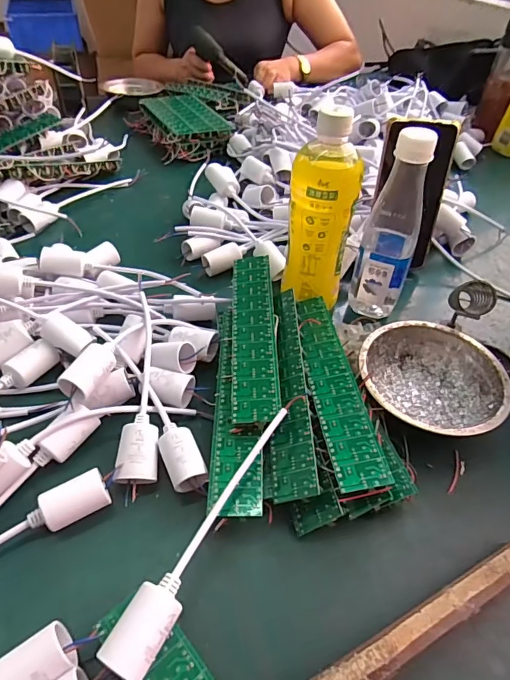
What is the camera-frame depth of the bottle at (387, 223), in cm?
45.0
